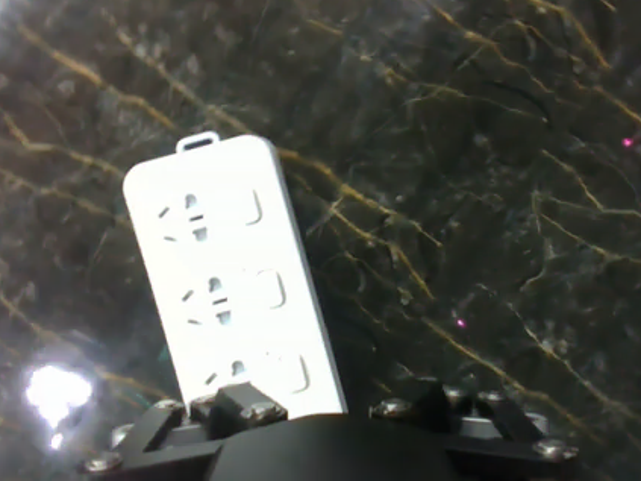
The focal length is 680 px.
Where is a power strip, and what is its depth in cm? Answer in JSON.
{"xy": [206, 198], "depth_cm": 32.8}
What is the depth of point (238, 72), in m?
0.355
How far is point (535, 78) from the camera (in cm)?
35.0
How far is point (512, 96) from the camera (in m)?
0.350
